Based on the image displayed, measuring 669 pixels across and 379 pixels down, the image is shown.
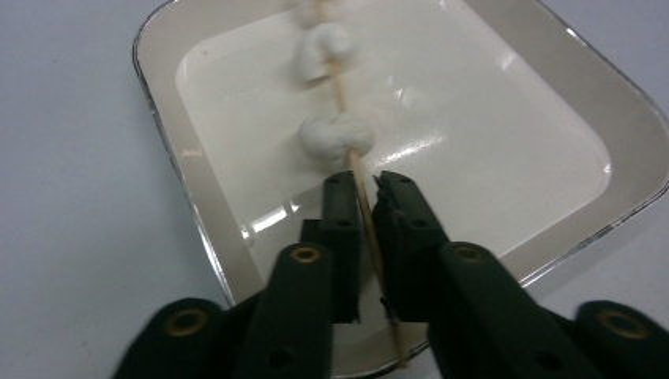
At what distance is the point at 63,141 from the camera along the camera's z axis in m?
0.130

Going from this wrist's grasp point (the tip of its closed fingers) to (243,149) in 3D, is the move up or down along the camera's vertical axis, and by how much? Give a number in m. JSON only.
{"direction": "up", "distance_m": 0.023}

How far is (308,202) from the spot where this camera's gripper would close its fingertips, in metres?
0.019

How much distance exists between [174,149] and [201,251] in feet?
0.113

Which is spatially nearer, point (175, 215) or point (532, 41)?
point (175, 215)

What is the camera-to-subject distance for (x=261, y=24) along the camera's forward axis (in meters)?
0.153

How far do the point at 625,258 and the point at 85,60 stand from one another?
0.222 m

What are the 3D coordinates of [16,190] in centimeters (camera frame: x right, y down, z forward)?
(-11.4, 0.0, 12.1)

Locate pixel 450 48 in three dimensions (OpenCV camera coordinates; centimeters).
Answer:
(5.0, -6.2, 14.9)

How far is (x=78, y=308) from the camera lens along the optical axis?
10.5cm

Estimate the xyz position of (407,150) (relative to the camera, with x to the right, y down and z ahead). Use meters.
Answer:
(0.027, -0.015, 0.128)

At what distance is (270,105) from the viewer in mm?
135

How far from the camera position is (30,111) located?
135mm

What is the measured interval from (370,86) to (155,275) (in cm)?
10.5

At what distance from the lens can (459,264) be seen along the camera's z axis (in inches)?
2.50

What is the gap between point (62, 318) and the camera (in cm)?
10.4

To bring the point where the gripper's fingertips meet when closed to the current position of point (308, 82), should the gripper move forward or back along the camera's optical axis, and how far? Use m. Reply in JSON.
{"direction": "forward", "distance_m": 0.027}

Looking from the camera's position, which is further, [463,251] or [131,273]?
[131,273]

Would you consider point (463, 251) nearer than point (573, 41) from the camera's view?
Yes

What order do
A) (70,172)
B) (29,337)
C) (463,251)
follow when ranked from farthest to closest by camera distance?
(70,172)
(29,337)
(463,251)

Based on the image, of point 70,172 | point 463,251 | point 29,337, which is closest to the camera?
point 463,251

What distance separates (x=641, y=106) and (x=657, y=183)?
0.097ft

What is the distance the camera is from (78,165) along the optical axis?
0.126 meters

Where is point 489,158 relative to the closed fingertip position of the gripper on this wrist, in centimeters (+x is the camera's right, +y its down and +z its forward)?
(4.8, -1.9, 1.3)

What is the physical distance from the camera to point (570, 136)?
0.429 feet

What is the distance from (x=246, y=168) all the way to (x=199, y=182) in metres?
0.018

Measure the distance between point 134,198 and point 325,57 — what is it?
92 mm
